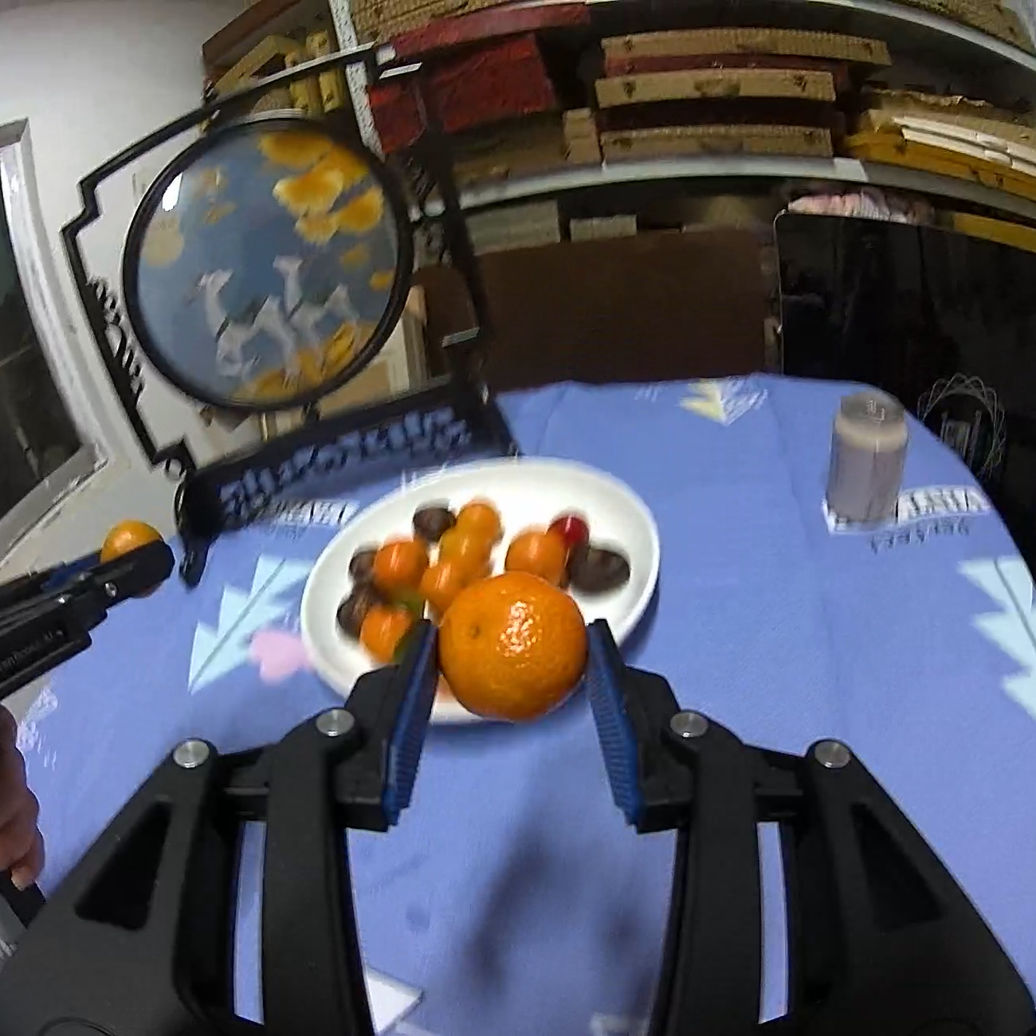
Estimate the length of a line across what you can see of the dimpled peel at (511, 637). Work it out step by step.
True size ≈ 3.8 cm
Opposite edges: (507, 570), (518, 721)
Apparent size = √((518 - 507)² + (721 - 570)²) = 151 px
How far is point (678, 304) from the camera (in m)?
0.988
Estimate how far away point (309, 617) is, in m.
0.319
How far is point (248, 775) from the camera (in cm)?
6.4
